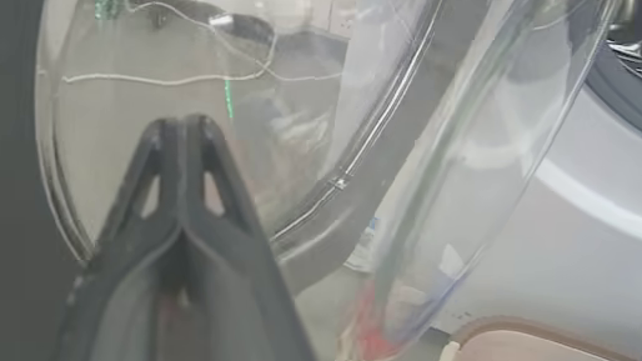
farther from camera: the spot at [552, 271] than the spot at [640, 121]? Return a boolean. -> True
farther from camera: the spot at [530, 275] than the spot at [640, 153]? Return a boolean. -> True
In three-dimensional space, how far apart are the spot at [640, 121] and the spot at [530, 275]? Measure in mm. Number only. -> 181
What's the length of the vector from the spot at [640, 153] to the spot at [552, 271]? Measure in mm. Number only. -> 140
